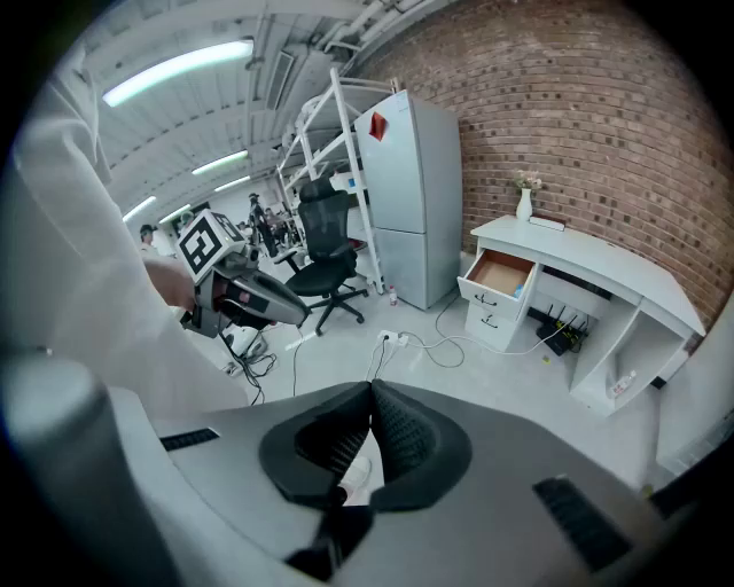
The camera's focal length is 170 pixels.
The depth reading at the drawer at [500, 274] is 0.87 m.
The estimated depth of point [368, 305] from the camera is 1.80 m.
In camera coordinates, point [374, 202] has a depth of 1.36 m.
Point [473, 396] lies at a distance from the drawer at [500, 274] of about 0.74 m.
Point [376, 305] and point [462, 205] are 1.26 m apart.
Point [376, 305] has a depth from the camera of 1.77 m.
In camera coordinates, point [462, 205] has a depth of 1.35 m.
